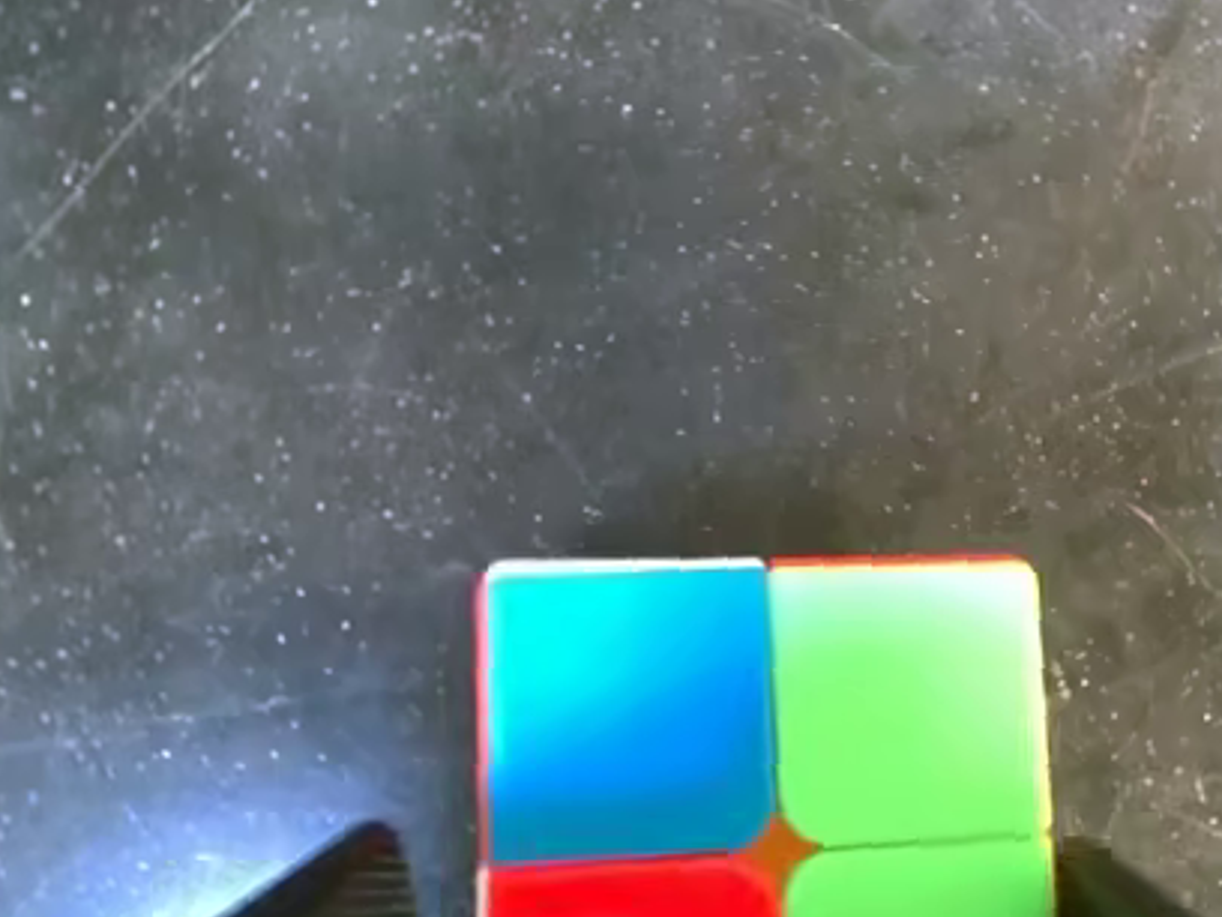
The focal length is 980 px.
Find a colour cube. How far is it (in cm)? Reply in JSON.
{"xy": [765, 720], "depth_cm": 8.2}
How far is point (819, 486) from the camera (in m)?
0.137
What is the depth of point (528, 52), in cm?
14.1
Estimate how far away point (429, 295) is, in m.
0.135
